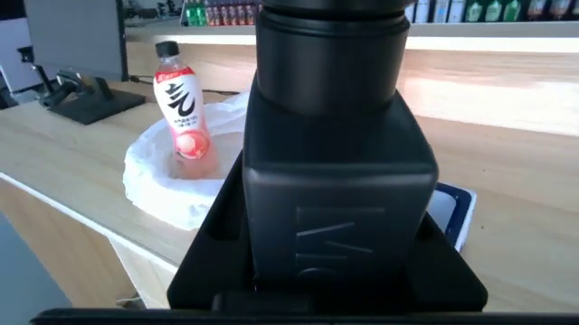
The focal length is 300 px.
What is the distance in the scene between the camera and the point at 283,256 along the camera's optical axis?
0.069m

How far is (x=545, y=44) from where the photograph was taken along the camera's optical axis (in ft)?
1.258

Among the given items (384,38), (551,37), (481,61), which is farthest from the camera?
(481,61)

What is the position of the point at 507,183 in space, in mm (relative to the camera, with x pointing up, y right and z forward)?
(-29, 327, 429)

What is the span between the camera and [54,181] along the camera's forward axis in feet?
1.728

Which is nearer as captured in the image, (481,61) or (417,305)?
(417,305)

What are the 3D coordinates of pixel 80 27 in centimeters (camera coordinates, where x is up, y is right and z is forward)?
(34.4, -51.7, 72.8)

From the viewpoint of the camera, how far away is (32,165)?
585 mm

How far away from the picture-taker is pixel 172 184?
0.382 meters

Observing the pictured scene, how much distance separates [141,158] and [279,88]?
388 mm

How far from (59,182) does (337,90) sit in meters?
0.624

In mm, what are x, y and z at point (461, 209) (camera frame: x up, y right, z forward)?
(-45, 174, 290)

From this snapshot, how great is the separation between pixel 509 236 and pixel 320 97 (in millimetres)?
398

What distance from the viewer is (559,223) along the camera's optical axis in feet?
1.181

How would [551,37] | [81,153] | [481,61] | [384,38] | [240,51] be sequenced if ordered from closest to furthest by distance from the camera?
1. [384,38]
2. [551,37]
3. [481,61]
4. [81,153]
5. [240,51]

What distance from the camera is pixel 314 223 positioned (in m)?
0.062

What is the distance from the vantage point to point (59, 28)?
0.791m

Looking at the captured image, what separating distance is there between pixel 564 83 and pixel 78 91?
1.239 m

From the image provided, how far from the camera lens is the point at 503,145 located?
514mm

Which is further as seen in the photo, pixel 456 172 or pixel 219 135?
pixel 219 135

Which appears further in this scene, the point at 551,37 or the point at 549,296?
the point at 551,37

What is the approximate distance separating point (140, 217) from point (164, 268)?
0.099 meters

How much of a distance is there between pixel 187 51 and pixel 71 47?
300 millimetres
